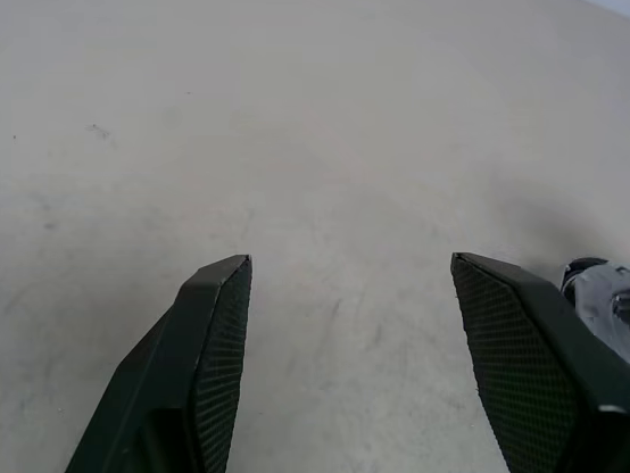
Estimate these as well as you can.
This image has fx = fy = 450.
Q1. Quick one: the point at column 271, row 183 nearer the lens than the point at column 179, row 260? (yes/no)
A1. no

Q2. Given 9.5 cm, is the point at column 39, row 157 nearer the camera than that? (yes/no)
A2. no

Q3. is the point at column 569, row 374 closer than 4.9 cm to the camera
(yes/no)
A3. no

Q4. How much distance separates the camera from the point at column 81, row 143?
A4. 17.3 cm

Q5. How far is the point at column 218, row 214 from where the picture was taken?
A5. 17.8 cm

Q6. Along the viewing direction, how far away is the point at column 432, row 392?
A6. 17.0 cm

